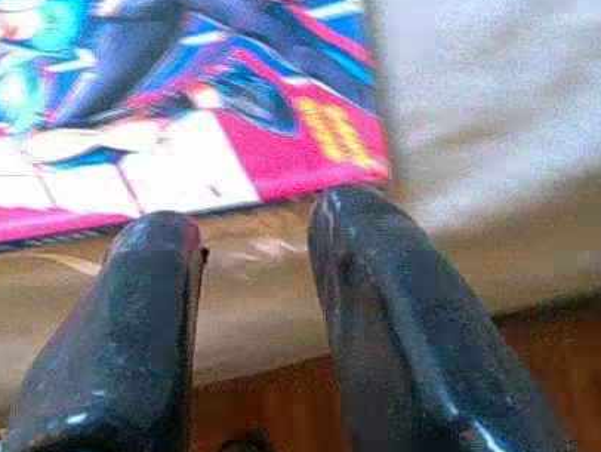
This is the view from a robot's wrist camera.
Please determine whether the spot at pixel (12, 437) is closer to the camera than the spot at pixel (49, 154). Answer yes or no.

yes

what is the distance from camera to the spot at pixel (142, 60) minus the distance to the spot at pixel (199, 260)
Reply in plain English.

It's 162 millimeters deeper.

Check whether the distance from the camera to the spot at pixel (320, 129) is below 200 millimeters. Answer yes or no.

no

